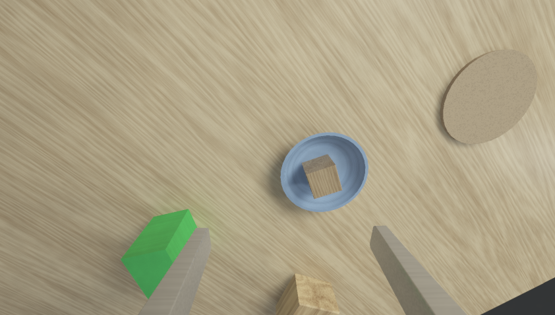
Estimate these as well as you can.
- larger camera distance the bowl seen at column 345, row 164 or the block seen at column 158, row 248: bowl
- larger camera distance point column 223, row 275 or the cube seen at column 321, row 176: point column 223, row 275
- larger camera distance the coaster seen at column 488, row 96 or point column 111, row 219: point column 111, row 219
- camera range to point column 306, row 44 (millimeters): 184
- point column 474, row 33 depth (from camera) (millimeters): 187
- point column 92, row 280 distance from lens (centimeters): 27
